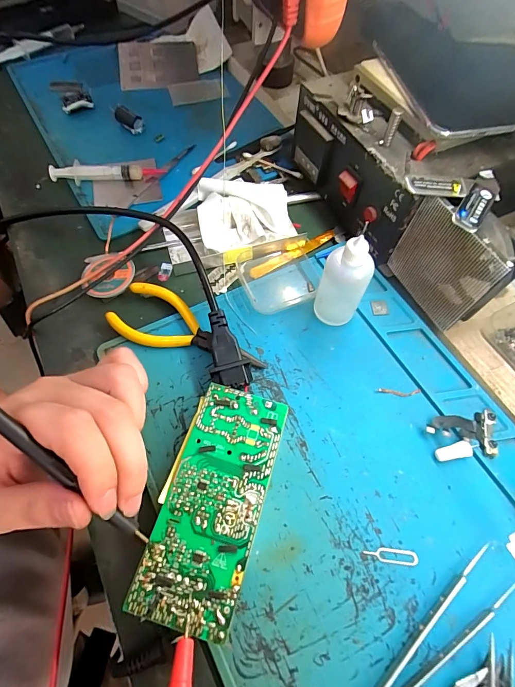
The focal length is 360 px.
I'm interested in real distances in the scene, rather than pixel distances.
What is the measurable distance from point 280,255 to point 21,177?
285 millimetres

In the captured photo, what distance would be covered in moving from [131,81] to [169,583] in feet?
1.797

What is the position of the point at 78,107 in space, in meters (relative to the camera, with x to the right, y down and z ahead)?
(-0.208, -0.273, 0.414)

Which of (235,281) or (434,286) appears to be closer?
(434,286)

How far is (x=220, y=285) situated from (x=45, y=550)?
0.990 ft

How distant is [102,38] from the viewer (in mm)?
480

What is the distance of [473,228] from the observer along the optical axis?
23.4 centimetres

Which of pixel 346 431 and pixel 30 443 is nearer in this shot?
pixel 30 443

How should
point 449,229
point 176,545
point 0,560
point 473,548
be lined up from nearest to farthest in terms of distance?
1. point 176,545
2. point 473,548
3. point 449,229
4. point 0,560

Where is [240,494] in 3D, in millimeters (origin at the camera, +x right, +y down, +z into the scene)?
(-10, 91, 215)

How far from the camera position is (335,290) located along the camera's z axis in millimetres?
270

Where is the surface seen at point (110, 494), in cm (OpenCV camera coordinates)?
(-6.9, 7.1, 16.7)

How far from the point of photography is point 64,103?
411 mm

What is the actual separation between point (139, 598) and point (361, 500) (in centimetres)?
14.4

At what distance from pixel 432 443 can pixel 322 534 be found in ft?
0.334

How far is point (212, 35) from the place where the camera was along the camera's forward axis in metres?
0.449

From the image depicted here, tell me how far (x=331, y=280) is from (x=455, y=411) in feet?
0.440

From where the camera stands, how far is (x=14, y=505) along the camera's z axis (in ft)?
0.553

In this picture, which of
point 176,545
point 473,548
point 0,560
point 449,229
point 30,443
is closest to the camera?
point 30,443

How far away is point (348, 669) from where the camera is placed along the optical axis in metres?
0.196

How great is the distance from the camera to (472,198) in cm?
24.3

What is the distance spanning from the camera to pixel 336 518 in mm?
232

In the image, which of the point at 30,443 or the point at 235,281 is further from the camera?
the point at 235,281
